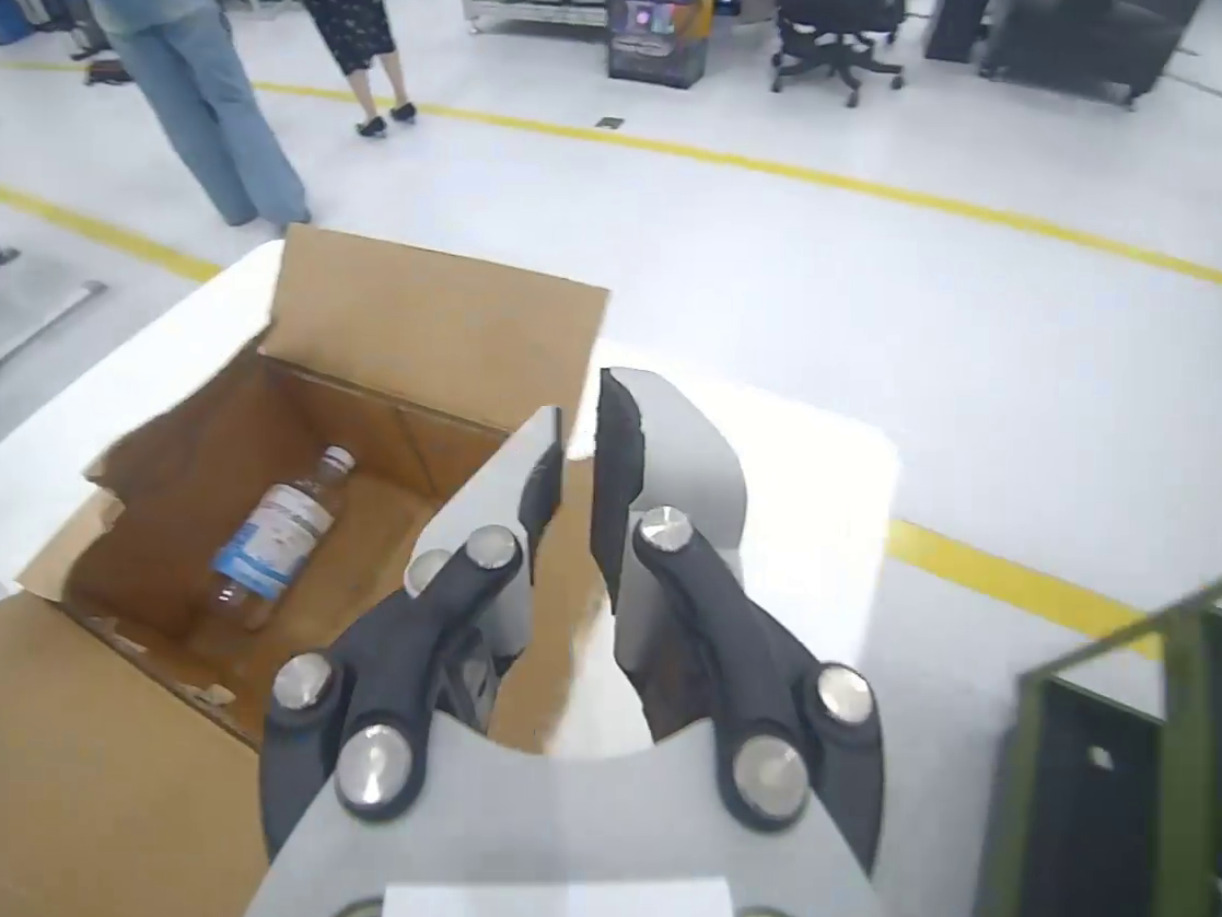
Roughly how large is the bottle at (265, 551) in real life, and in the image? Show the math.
Actual size ≈ 18.2 cm
Edges: (221, 618), (336, 446)
Apparent size = √((336 − 221)² + (618 − 446)²) = 207 px
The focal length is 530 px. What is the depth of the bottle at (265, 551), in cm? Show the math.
Distance from the camera = focal length × actual size ÷ apparent size = 530 × 18.2 ÷ 207 = 46.6 cm
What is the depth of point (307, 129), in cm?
258.5
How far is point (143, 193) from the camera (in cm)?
229.3
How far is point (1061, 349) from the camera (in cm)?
147.1
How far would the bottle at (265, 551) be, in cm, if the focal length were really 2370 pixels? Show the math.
Distance from the camera = focal length × actual size ÷ apparent size = 2370 × 18.2 ÷ 207 = 208.4 cm
